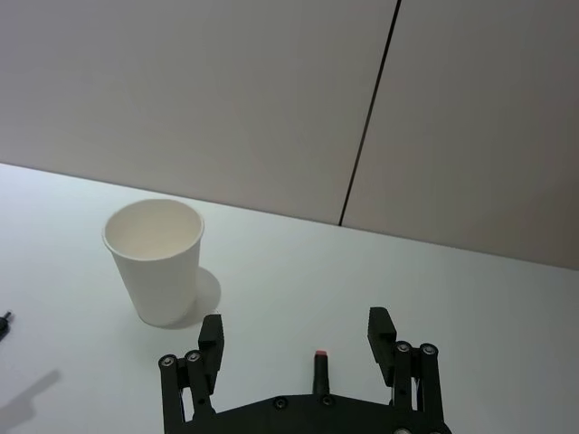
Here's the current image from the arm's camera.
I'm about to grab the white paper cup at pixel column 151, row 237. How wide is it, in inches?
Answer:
approximately 3.0 inches
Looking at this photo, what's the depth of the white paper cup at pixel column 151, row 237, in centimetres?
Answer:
approximately 36.7 centimetres
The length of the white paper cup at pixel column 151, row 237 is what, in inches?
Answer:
approximately 4.9 inches
